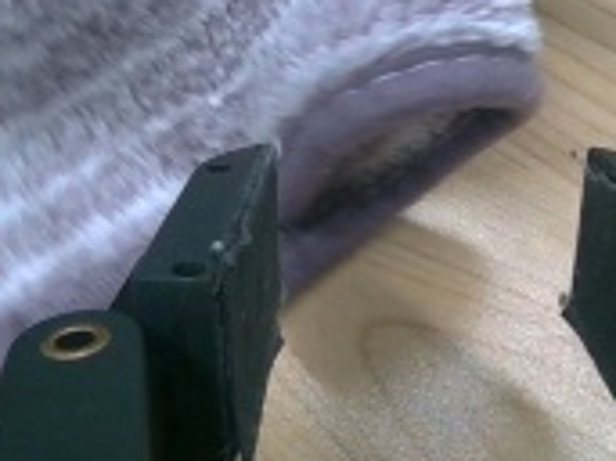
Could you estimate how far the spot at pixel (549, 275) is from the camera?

130 mm, roughly.

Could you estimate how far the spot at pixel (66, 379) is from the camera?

65 mm, roughly.

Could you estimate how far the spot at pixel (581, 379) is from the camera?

120 mm, roughly.

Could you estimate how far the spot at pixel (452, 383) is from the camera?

121 mm, roughly.

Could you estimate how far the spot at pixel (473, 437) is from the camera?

117 mm, roughly.

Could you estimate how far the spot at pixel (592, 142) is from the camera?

144 mm, roughly.

